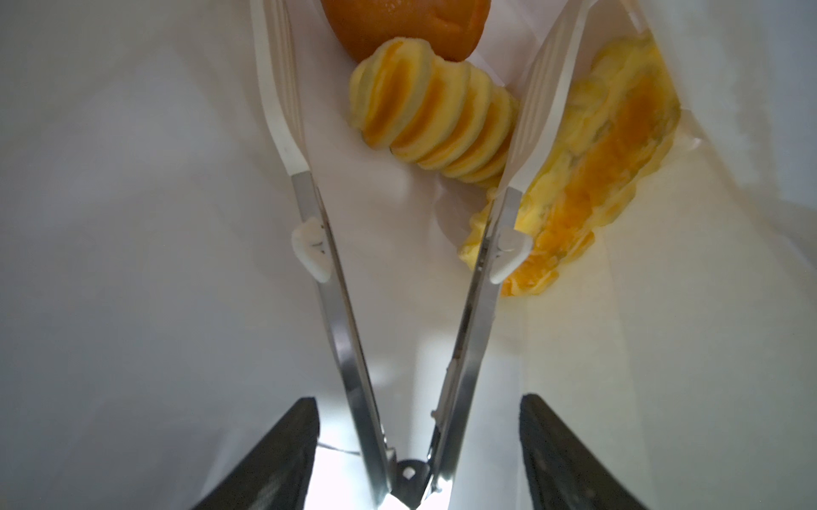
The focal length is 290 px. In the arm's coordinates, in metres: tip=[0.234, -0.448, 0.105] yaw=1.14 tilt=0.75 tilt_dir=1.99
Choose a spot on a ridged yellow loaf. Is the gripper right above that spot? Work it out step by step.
Ridged yellow loaf: pixel (435, 119)
Where the gripper would land: (331, 354)
Gap right in the picture ≈ 0.037 m
Gap up in the picture ≈ 0.120 m
Picture right, in the arm's axes = (cos(yaw), sin(yaw)) = (cos(1.14), sin(1.14)) = (0.418, 0.909)
Picture up, in the arm's axes = (-sin(yaw), cos(yaw)) = (-0.909, 0.418)
Move = gap right × picture right + gap up × picture up = 0.037 × (0.418, 0.909) + 0.120 × (-0.909, 0.418) = (-0.094, 0.084) m
Goal = tip + move = (0.234, -0.448) + (-0.094, 0.084) = (0.140, -0.364) m
Distance to move = √((-0.094)² + 0.084²) = 0.126 m
Lined up (within 0.02 m)? 0.126 ≥ 0.02, so no
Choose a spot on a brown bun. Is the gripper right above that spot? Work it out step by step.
Brown bun: pixel (407, 21)
Where the gripper would land: (331, 354)
Gap right in the picture ≈ 0.022 m
Gap up in the picture ≈ 0.166 m
Picture right, in the arm's axes = (cos(yaw), sin(yaw)) = (cos(1.14), sin(1.14)) = (0.418, 0.909)
Picture up, in the arm's axes = (-sin(yaw), cos(yaw)) = (-0.909, 0.418)
Move = gap right × picture right + gap up × picture up = 0.022 × (0.418, 0.909) + 0.166 × (-0.909, 0.418) = (-0.142, 0.089) m
Goal = tip + move = (0.234, -0.448) + (-0.142, 0.089) = (0.092, -0.359) m
Distance to move = √((-0.142)² + 0.089²) = 0.168 m
Lined up (within 0.02 m)? 0.168 ≥ 0.02, so no
